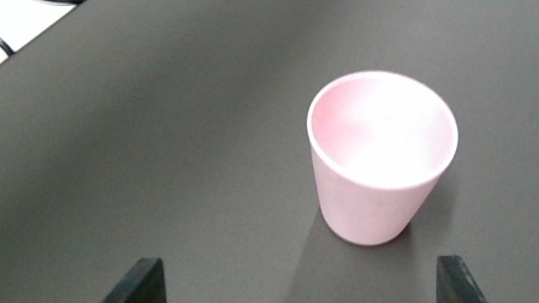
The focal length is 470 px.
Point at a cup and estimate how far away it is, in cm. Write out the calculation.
Position in the image: (383, 136)
Edges: (373, 71), (398, 233)
Size in pixels = √((398 − 373)² + (233 − 71)²) = 164 px
True size ≈ 9.3 cm
Depth = focal length × true size ÷ size in pixels = 470 × 9.3 ÷ 164 = 26.7 cm
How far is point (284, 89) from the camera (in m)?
0.362
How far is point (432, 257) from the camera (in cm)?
27.7
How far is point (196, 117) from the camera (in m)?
0.339
